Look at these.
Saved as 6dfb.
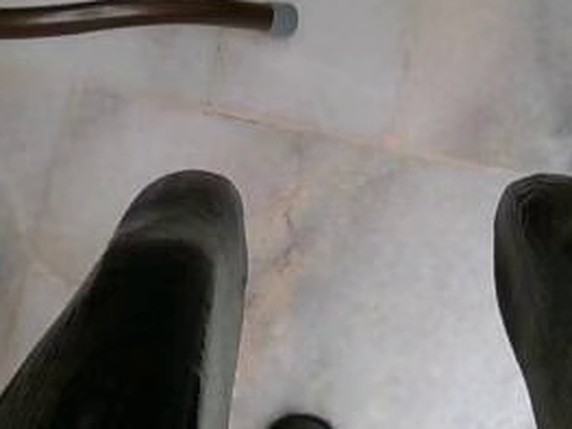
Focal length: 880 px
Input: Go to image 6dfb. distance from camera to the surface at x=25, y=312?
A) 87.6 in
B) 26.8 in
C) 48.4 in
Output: B
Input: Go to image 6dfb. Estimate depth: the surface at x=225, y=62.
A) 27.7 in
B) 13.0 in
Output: A
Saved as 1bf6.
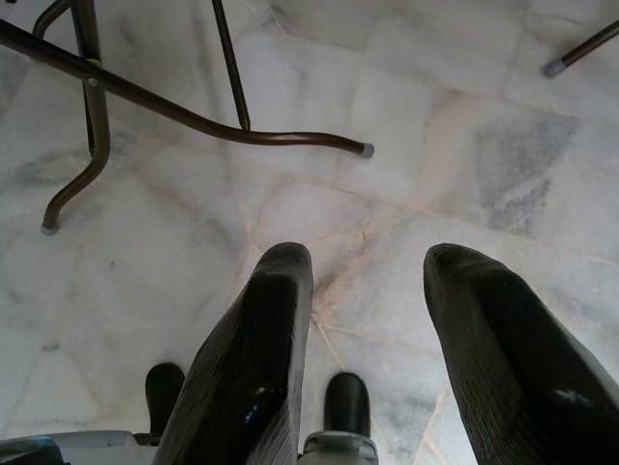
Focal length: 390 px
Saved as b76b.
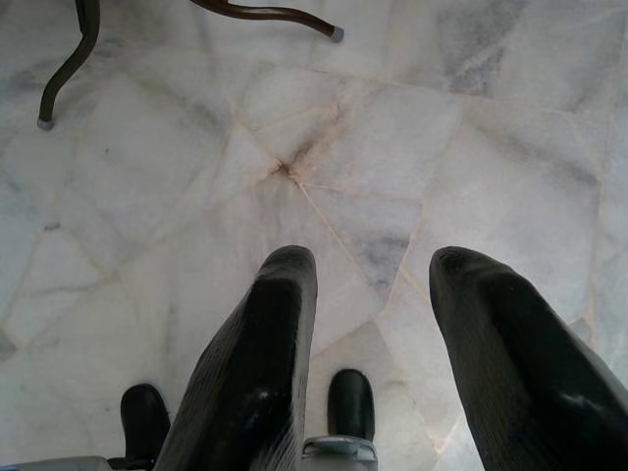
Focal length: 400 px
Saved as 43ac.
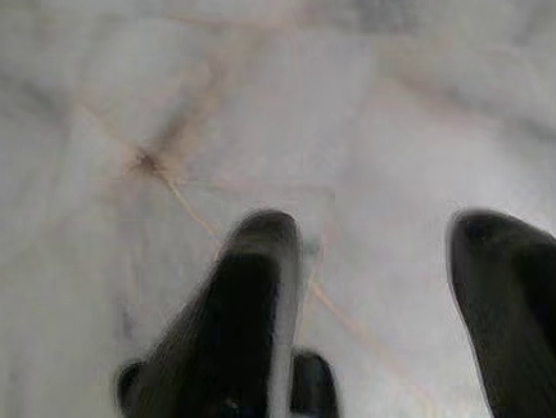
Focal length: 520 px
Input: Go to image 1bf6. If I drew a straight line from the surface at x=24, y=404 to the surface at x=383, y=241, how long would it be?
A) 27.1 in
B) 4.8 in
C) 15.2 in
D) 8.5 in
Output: A
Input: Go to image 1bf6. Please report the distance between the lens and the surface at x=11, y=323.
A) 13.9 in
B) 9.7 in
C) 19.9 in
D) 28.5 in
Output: D
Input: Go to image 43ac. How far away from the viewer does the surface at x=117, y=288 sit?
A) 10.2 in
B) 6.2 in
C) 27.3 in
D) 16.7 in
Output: C
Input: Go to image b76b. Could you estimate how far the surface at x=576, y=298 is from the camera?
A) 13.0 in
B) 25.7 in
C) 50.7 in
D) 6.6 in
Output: B
